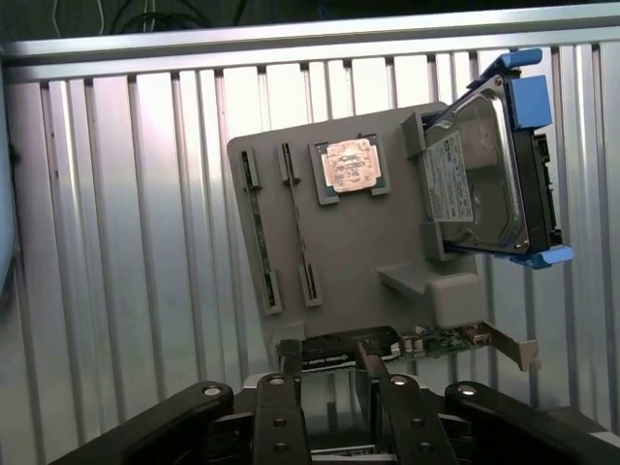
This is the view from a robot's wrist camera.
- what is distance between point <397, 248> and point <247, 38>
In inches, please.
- About 9.4 inches
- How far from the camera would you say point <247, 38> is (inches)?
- About 13.8 inches
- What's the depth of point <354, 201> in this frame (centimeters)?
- About 34.9 centimeters
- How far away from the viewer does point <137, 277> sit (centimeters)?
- About 35.2 centimeters
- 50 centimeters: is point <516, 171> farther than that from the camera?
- No
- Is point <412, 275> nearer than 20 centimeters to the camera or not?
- No
